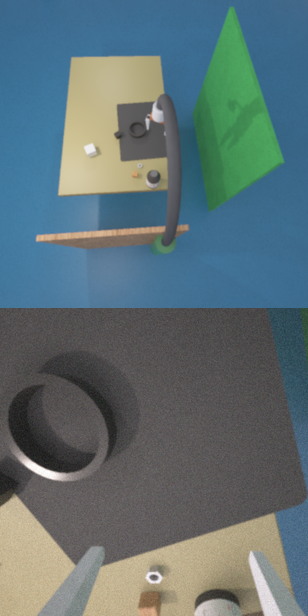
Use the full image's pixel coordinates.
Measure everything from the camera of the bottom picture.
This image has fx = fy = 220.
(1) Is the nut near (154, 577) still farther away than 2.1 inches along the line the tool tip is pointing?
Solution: yes
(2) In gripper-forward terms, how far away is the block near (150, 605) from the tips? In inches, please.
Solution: About 3.9 inches, forward only.
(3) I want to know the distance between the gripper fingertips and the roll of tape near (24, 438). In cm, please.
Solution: It measures 18.3 centimetres.
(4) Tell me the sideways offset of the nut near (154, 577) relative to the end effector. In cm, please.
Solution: It comes to 3.5 centimetres left.
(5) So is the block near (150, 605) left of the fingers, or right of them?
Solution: Left.
